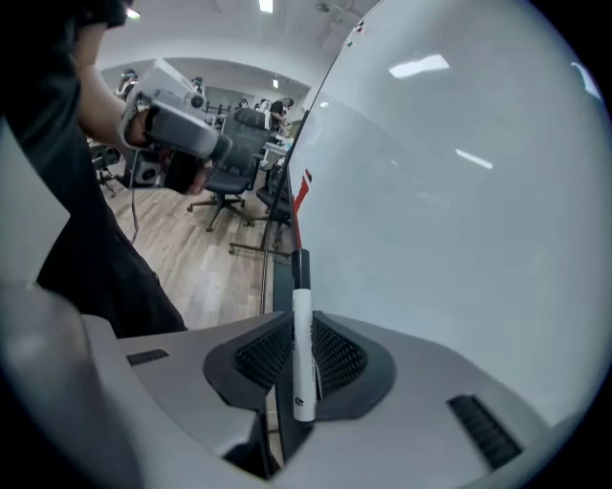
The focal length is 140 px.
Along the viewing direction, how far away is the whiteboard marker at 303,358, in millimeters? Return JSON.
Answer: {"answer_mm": 100}
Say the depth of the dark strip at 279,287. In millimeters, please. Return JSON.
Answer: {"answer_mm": 238}
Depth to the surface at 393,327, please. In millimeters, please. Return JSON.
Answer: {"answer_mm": 90}
